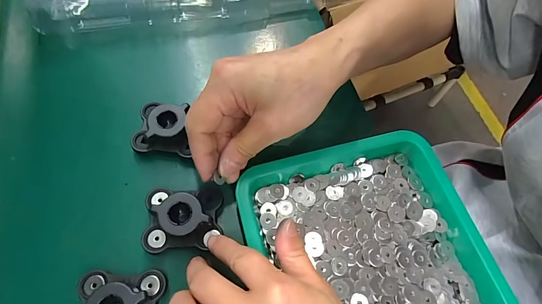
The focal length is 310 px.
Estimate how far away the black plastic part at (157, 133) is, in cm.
27.0
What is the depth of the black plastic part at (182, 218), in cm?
24.2
